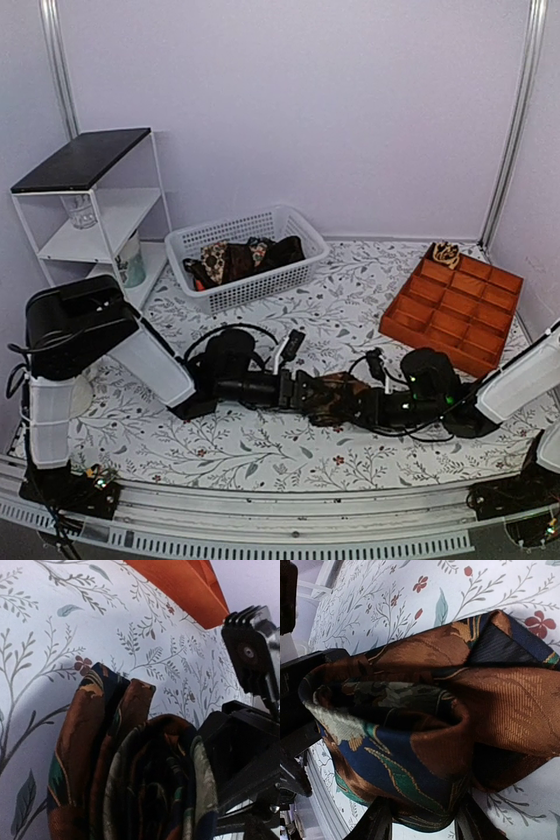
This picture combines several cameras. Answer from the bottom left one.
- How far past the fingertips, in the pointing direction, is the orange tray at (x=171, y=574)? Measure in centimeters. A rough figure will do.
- About 22 cm, forward only.
